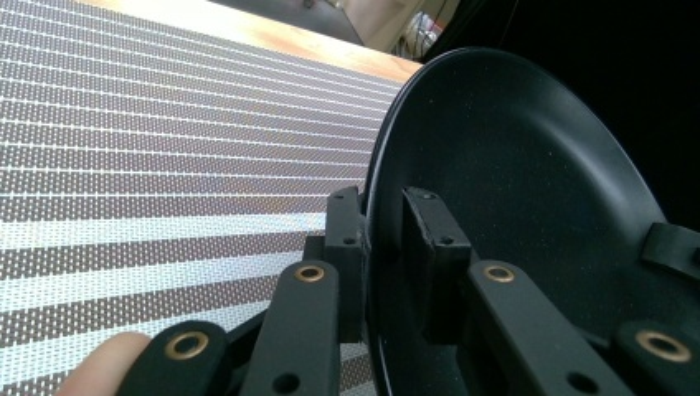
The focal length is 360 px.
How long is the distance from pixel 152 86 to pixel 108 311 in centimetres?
12.8

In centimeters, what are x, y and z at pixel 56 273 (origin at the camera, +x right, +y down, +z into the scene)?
(-10.5, 2.7, 12.7)

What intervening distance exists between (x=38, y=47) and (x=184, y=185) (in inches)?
4.07

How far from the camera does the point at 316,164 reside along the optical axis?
0.229m

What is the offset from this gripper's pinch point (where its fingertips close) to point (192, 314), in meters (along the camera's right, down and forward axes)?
(-0.072, 0.039, 0.028)

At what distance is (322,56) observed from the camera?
316 millimetres

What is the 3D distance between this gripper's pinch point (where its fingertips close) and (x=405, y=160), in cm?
4.1

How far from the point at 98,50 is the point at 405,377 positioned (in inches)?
8.86

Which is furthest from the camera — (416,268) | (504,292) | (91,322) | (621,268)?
(621,268)

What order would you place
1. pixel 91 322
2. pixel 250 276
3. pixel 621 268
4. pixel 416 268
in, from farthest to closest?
pixel 621 268 → pixel 250 276 → pixel 91 322 → pixel 416 268

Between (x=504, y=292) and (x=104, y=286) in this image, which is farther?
(x=104, y=286)

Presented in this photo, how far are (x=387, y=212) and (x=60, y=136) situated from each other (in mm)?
149

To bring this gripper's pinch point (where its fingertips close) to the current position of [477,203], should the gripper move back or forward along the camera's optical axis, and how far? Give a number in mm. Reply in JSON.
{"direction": "forward", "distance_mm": 62}

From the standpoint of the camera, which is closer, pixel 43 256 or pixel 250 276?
pixel 43 256

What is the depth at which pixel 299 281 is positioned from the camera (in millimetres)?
68

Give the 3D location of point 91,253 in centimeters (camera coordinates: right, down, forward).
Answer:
(-9.9, 2.1, 13.6)

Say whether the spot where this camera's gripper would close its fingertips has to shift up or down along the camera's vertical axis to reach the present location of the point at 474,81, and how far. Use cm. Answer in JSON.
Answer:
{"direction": "up", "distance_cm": 6.8}

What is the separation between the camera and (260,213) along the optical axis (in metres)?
0.186

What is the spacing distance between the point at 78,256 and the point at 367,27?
1897mm

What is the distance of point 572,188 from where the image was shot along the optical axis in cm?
20.1

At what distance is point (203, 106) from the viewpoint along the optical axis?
210 mm

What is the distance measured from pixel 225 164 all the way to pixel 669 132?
3.790 ft

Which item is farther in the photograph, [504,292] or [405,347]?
[405,347]

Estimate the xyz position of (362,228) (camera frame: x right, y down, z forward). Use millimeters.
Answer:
(3, 8, 88)

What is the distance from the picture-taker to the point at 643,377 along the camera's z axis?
0.052 meters

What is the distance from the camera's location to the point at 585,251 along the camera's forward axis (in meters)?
0.190

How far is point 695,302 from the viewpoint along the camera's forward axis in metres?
0.177
